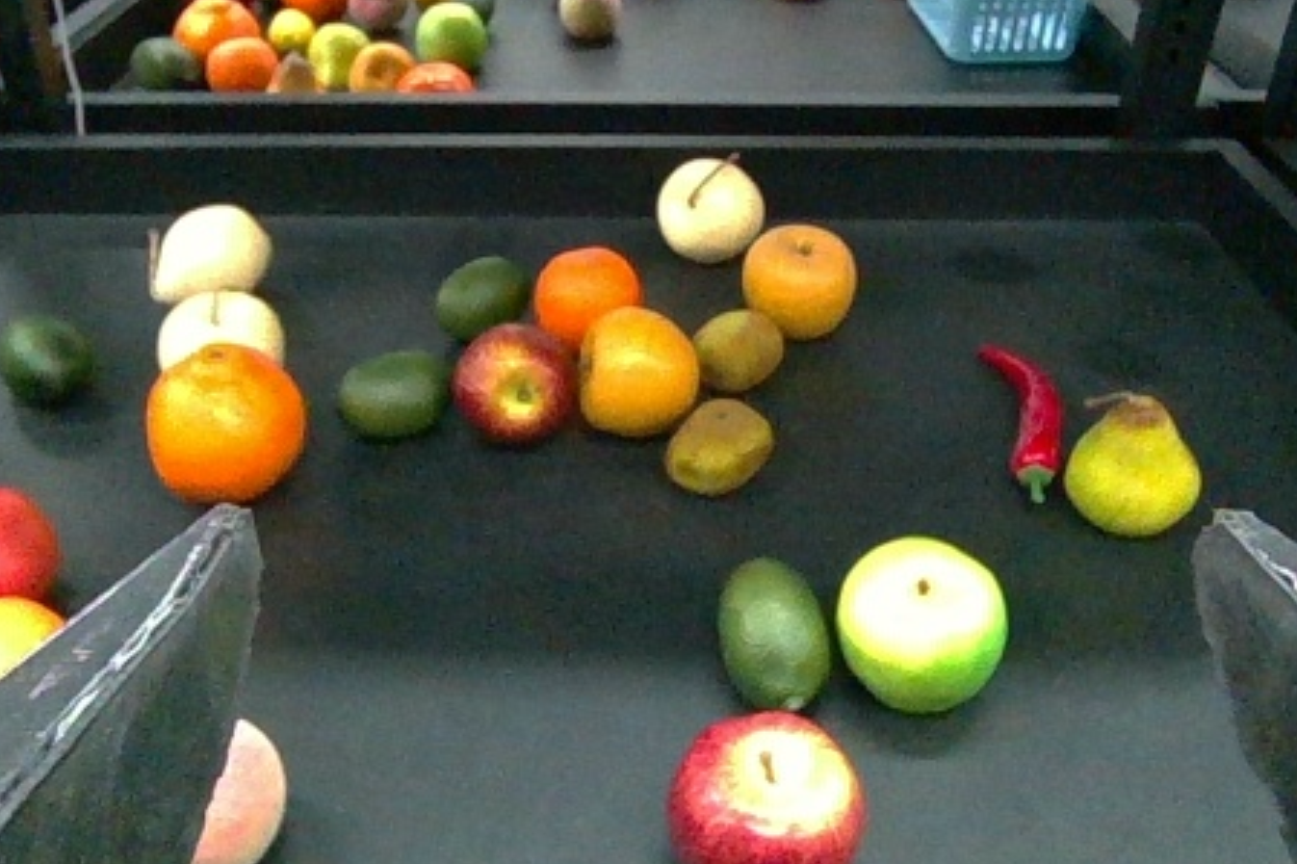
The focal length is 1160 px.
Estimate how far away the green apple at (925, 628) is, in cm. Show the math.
True size ≈ 8.6 cm
Edge pixels: (857, 560), (984, 687)
Apparent size = √((984 − 857)² + (687 − 560)²) = 180 px
Distance from the camera = focal length × true size ÷ apparent size = 1160 × 8.6 ÷ 180 = 55.4 cm
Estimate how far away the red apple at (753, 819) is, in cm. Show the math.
True size ≈ 8.2 cm
Edge pixels: (668, 819), (865, 819)
Apparent size = 865 − 668 = 197 px
Distance from the camera = focal length × true size ÷ apparent size = 1160 × 8.2 ÷ 197 = 48.3 cm
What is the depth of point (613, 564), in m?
0.68
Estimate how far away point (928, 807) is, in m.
0.54
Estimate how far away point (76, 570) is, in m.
0.68
